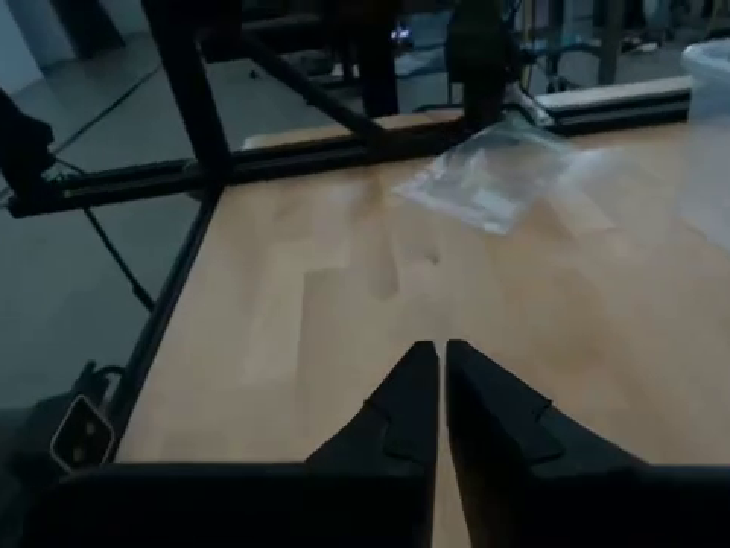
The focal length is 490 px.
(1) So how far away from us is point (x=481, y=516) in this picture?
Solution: Approximately 7.5 cm
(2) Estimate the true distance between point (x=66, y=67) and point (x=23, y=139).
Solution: Approximately 570.7 cm
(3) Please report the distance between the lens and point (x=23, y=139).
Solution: Approximately 62.0 cm
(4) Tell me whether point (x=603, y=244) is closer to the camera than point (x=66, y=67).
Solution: Yes
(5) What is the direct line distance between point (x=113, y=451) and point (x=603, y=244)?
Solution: Approximately 42.2 cm
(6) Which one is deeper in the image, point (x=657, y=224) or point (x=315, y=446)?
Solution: Point (x=657, y=224)
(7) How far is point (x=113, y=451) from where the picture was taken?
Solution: Approximately 32.6 cm
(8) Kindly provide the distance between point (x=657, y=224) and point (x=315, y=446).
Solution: Approximately 37.6 cm
